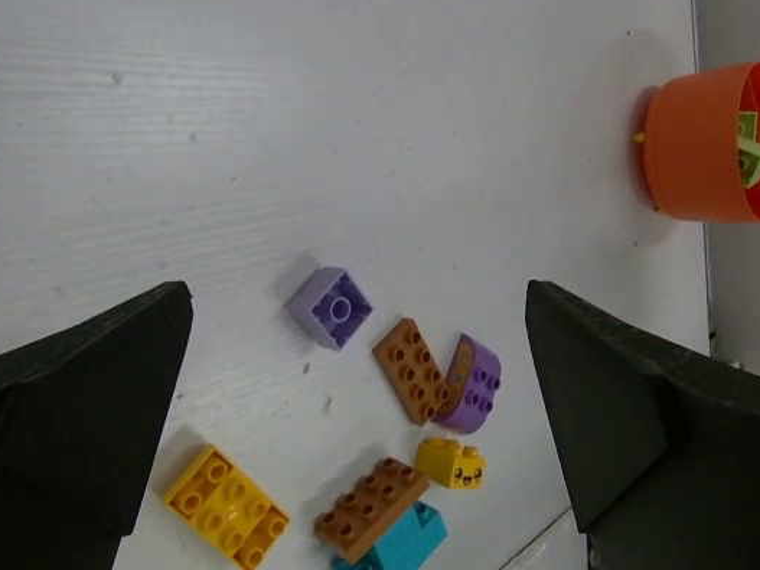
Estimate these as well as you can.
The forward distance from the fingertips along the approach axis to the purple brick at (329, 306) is 7cm.
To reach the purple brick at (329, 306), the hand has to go left.
